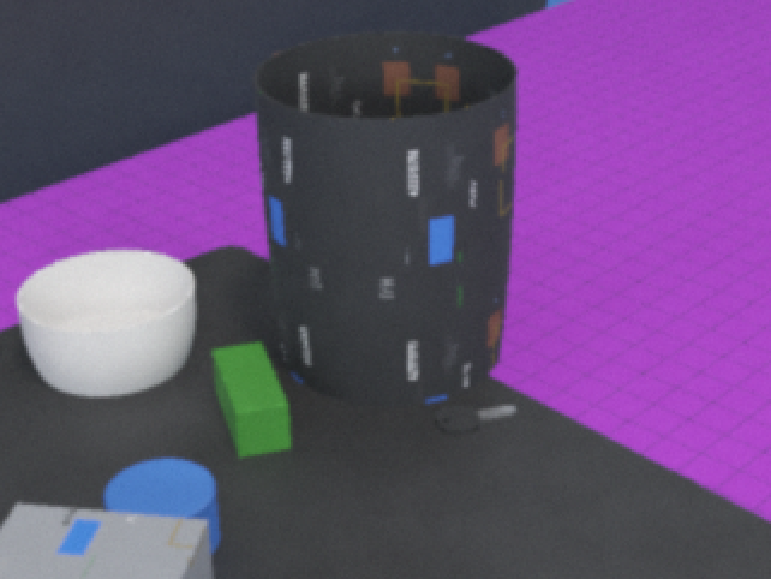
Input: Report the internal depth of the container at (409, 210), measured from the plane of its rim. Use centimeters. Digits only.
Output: 15.0
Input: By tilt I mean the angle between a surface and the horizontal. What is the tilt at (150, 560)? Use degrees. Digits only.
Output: 0
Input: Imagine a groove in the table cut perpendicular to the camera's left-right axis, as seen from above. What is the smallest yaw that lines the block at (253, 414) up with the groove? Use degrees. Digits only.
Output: 16
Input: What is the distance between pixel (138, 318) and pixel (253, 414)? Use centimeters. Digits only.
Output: 14.4
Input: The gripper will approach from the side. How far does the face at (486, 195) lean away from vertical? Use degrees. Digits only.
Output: 1
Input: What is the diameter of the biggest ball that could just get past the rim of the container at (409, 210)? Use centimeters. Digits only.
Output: 12.5
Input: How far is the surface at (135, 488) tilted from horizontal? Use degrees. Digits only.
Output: 0
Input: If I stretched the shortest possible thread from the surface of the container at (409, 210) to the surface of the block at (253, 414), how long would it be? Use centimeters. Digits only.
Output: 1.4
